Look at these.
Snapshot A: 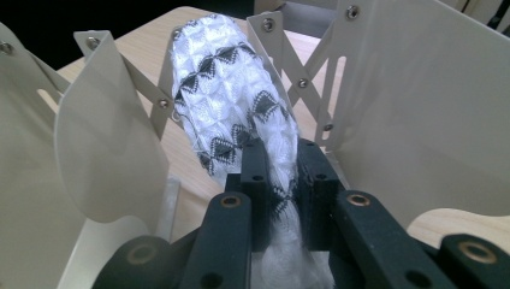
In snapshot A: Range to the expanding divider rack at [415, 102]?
159 mm
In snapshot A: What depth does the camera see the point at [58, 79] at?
178 mm
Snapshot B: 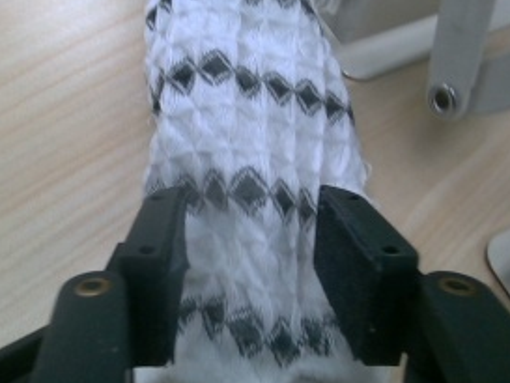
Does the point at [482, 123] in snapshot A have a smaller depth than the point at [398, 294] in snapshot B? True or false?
False
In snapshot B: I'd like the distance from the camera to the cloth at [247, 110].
118 mm
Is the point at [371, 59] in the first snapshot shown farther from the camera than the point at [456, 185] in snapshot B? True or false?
True
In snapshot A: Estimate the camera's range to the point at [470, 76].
124 mm
